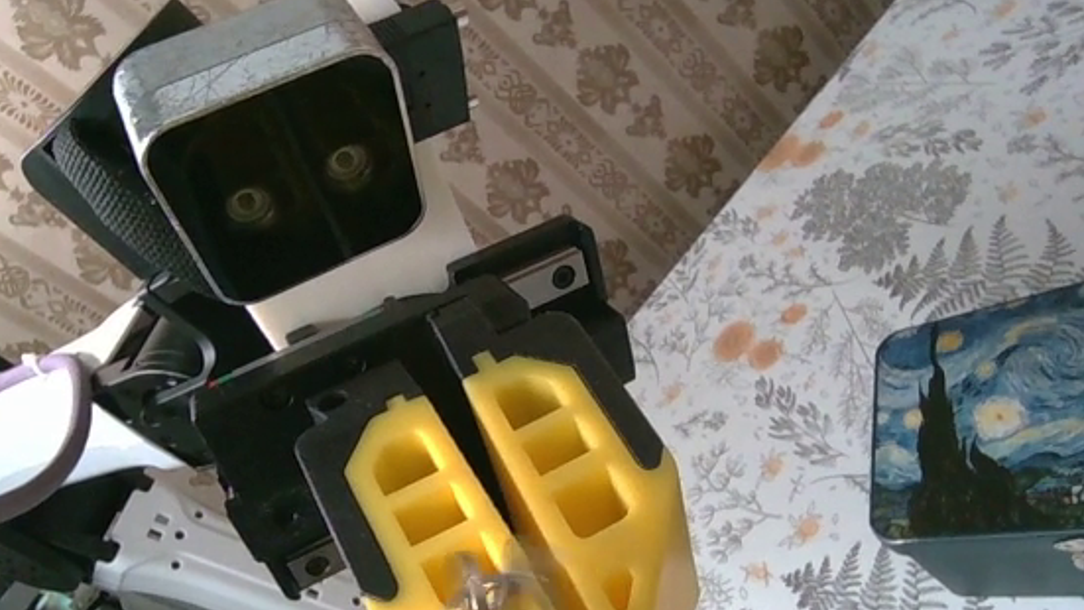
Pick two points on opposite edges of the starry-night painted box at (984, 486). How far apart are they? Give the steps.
Actual span: about 14.5 cm
Edges: (984, 309), (984, 595)
Span in pixels = 595 - 309 = 286 px
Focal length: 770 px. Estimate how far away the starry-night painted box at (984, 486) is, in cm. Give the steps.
Distance = focal length * actual span / span in pixels = 770 * 14.5 / 286 = 39.0 cm
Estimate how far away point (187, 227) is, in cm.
12.7
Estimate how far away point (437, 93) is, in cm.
14.5
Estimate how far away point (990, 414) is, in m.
0.365
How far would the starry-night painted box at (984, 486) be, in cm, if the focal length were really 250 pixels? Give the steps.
Distance = focal length * actual span / span in pixels = 250 * 14.5 / 286 = 12.7 cm
